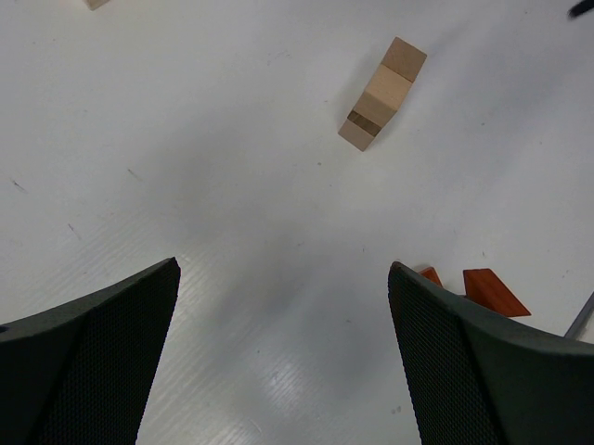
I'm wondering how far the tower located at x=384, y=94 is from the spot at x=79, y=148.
~25.2 centimeters
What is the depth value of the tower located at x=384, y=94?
~27.4 centimeters
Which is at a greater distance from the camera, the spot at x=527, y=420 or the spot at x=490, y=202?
The spot at x=490, y=202
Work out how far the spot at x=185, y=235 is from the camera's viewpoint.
~30.1 centimeters
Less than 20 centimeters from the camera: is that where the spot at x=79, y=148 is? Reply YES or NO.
NO
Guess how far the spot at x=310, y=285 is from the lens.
~31.1 centimeters
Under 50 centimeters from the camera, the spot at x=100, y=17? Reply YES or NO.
YES
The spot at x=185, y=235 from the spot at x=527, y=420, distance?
~27.4 centimeters
